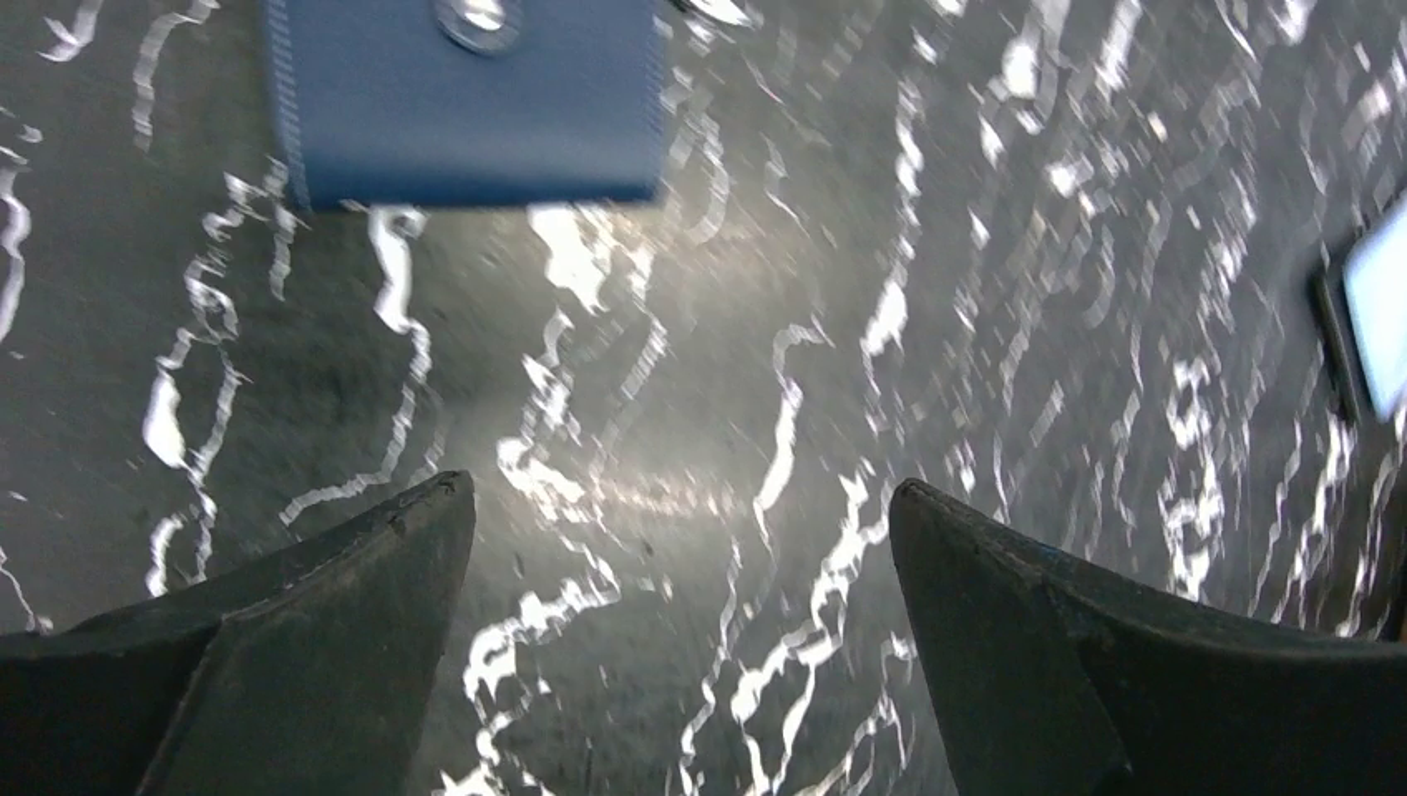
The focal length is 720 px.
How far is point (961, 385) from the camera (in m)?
0.297
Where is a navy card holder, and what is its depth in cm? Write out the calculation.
Pixel: (462, 103)
Edge pixels: (272, 105), (659, 105)
Size in pixels = 659 - 272 = 387 px
Real size ≈ 10.2 cm
Depth = focal length × real size / size in pixels = 720 × 10.2 / 387 = 19.0 cm
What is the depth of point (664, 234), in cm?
24.0
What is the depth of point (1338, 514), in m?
0.413
